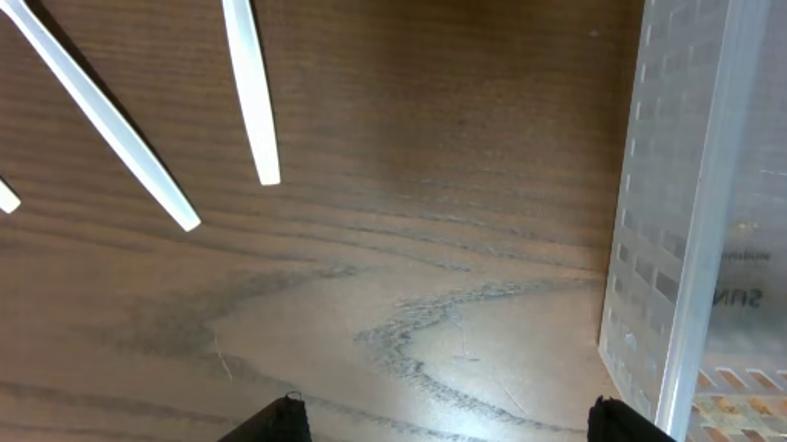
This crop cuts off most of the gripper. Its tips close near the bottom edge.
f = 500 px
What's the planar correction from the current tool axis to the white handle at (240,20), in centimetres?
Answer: Move the gripper 7.6 centimetres to the left and 6.8 centimetres up.
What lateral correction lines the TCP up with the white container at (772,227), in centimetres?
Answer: Around 13.9 centimetres to the right.
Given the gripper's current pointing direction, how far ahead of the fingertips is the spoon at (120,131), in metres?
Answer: I'd say 0.124 metres.
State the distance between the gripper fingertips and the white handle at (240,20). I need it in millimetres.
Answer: My estimate: 168 millimetres.
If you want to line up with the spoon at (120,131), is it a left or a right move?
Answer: Easy: left.
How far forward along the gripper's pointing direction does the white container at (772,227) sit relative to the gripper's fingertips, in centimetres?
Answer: Approximately 12.1 centimetres.
